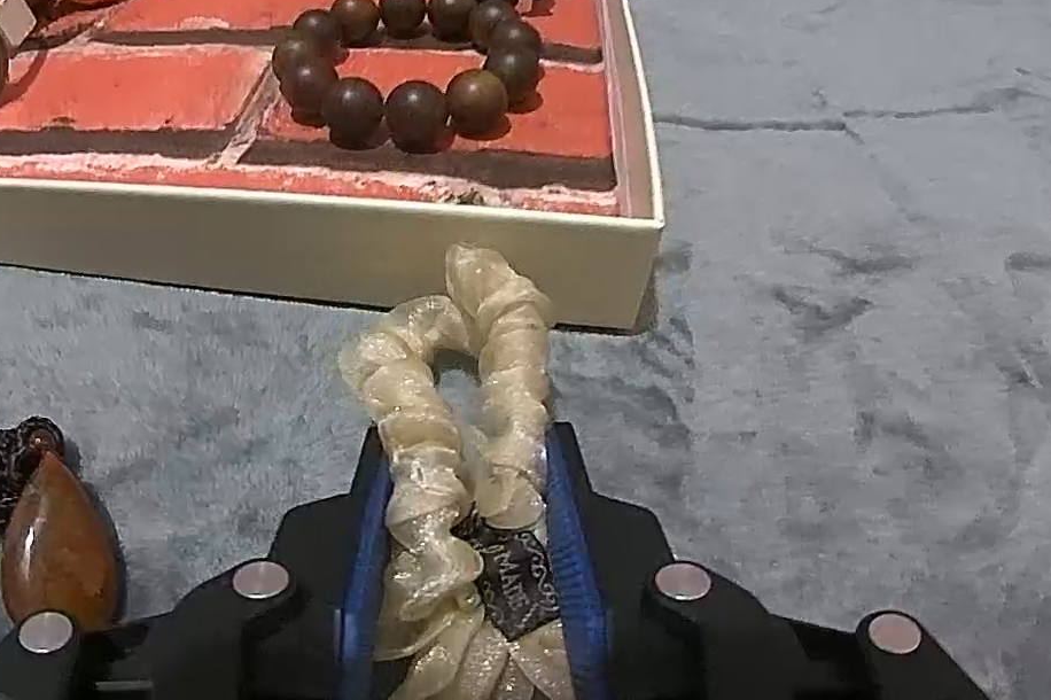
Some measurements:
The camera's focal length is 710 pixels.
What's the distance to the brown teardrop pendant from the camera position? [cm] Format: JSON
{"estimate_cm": 11.2}

